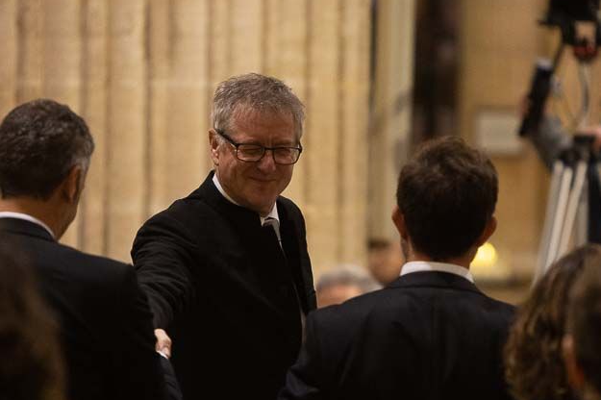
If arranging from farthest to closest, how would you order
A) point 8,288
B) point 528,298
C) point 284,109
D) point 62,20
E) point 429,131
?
point 429,131, point 62,20, point 284,109, point 528,298, point 8,288

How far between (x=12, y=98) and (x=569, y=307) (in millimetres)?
7754

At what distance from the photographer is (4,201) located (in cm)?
689

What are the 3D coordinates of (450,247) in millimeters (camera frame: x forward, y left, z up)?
(7290, -309, -98)

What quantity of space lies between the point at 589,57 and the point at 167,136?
6.65 feet

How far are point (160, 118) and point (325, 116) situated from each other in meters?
0.66

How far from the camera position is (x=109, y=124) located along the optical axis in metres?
13.5

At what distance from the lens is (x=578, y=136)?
14.1 metres

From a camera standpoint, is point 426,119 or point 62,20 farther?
point 426,119

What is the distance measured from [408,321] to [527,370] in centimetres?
74

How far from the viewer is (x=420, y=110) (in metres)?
19.6

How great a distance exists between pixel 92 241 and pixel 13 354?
29.2ft

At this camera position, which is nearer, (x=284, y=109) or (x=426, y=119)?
(x=284, y=109)

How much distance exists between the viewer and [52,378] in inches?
186

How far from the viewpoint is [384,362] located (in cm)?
711

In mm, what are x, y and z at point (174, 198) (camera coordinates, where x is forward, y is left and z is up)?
(13490, 480, 5)

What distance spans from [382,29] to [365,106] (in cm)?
164

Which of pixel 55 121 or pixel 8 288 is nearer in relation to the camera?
pixel 8 288

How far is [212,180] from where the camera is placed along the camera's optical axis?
9.08 metres

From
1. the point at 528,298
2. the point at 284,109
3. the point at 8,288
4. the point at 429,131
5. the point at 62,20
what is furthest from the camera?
the point at 429,131

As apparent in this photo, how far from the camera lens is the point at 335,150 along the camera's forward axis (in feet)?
45.0

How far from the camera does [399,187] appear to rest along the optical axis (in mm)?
7254

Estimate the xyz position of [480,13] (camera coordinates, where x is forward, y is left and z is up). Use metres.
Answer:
(17.90, -0.91, 0.94)
